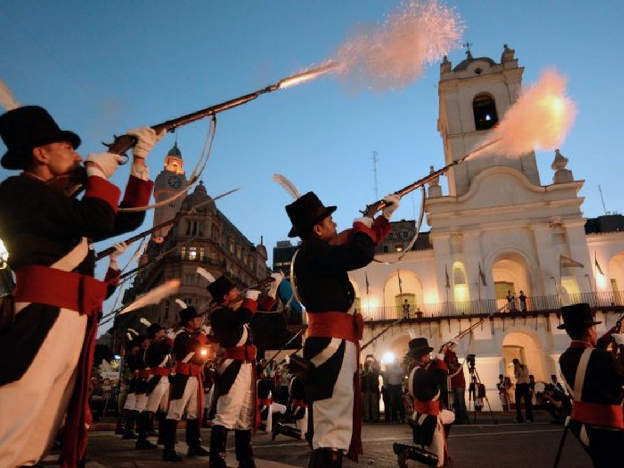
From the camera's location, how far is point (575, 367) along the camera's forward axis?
460 cm

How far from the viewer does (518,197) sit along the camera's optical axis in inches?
1234

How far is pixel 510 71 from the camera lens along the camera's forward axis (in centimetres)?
3529

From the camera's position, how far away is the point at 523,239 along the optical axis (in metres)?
30.5

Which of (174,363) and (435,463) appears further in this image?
(174,363)

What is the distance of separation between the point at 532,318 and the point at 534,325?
1.61 ft

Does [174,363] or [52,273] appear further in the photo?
[174,363]

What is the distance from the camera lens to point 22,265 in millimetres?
2437

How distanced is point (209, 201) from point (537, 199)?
31599 millimetres

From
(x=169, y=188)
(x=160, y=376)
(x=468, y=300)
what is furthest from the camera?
(x=169, y=188)

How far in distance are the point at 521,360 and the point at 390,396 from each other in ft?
56.5

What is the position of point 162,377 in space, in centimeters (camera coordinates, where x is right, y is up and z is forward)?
(-297, -288, 862)

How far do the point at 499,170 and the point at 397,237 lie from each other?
1113 inches

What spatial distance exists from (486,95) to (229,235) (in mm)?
42308

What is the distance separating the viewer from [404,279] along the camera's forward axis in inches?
1359

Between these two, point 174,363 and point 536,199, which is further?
point 536,199

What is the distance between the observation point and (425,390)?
642 centimetres

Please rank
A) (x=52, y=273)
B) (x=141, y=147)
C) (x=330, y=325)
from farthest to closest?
(x=330, y=325) → (x=141, y=147) → (x=52, y=273)

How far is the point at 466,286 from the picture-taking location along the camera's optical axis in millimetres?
30292

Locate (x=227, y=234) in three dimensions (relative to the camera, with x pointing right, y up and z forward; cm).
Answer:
(-1270, -13, 6503)

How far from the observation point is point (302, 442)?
999 cm

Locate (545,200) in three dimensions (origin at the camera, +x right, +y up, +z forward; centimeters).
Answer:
(1724, 247, 3050)

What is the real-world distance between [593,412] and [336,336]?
289 cm
